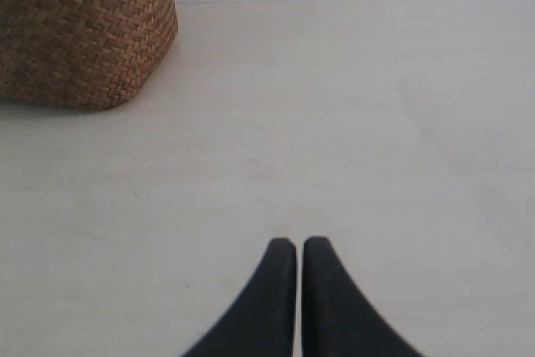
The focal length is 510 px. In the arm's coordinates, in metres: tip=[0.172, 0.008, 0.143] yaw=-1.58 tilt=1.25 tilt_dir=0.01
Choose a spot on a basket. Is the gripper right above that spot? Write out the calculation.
Basket: pixel (76, 13)
Going straight down, the gripper lands: below the picture
Offset right in the picture ≈ -0.180 m
Offset up in the picture ≈ 0.298 m
Picture right, in the arm's axes = (cos(yaw), sin(yaw)) = (cos(-1.58), sin(-1.58)) = (-0.009, -1.000)
Picture up, in the arm's axes = (-sin(yaw), cos(yaw)) = (1.000, -0.009)
Move = offset right × picture right + offset up × picture up = -0.180 × (-0.009, -1.000) + 0.298 × (1.000, -0.009) = (0.300, 0.177) m
New position = tip + move = (0.172, 0.008) + (0.300, 0.177) = (0.472, 0.185) m
Distance to move = √(0.300² + 0.177²) = 0.348 m
Lined up (within 0.02 m)? 0.348 ≥ 0.02, so no
